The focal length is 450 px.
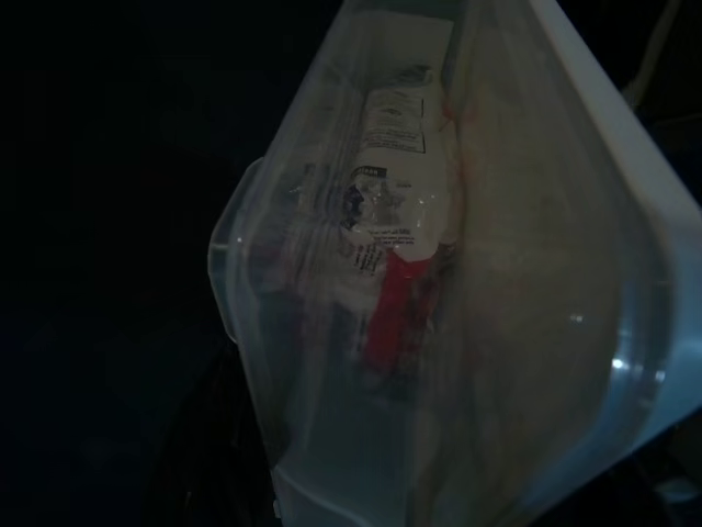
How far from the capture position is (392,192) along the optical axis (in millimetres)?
179

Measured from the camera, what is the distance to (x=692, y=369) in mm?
79

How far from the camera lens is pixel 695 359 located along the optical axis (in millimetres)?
79

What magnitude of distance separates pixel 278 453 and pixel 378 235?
0.094 meters

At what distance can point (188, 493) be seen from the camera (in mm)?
65

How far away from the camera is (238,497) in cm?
7.3

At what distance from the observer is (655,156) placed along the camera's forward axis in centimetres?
9.8

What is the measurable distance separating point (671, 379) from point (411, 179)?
12.5 centimetres

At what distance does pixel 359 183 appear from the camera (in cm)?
17.8

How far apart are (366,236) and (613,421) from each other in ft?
0.331

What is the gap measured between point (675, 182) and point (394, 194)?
99mm

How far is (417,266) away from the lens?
16.8 cm

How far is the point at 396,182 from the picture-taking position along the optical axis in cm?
18.3

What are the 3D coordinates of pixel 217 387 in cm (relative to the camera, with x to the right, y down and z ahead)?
(-2.2, 2.1, 7.4)

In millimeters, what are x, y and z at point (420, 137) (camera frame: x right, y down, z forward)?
(32, -59, 206)

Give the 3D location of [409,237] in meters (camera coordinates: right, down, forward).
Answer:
(0.022, -0.010, 0.171)
